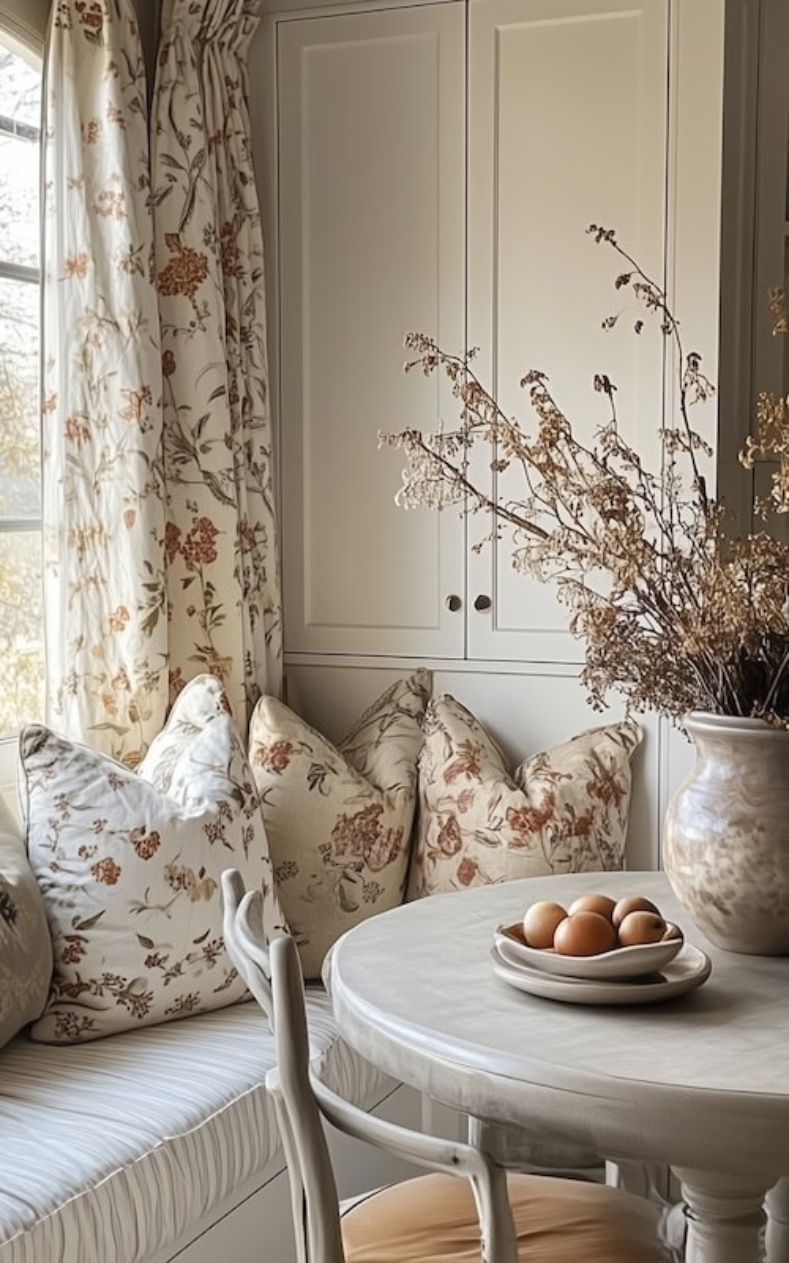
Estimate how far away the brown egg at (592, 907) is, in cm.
163.1
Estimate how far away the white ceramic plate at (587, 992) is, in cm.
152.3
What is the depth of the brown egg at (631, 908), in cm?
161.6
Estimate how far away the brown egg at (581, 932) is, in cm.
155.1
